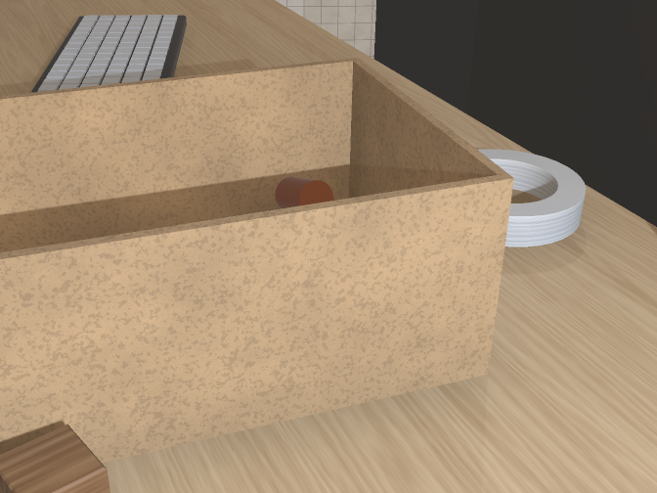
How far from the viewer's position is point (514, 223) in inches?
24.05

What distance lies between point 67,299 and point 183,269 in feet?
0.168

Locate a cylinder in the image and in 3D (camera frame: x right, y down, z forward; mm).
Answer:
[302, 192], at (-16, -34, 551)

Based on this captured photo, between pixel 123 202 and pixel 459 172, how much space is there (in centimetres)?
22.9

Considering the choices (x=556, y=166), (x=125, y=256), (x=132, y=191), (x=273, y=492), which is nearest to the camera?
(x=125, y=256)

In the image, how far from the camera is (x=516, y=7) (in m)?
1.134

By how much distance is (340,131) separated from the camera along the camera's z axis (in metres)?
0.613

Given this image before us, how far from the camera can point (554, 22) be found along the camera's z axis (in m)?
1.075

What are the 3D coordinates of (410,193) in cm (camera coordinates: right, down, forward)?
(3.8, -2.5, 41.9)

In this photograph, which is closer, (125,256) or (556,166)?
(125,256)

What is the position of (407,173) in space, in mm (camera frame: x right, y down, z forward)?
(48, -44, 539)

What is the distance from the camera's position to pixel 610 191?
104.8 cm

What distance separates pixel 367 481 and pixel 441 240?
122 millimetres

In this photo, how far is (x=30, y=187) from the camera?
552 mm

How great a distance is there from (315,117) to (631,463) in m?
0.297

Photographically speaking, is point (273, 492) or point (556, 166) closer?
point (273, 492)

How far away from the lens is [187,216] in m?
0.601

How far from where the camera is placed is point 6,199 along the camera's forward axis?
0.550 meters
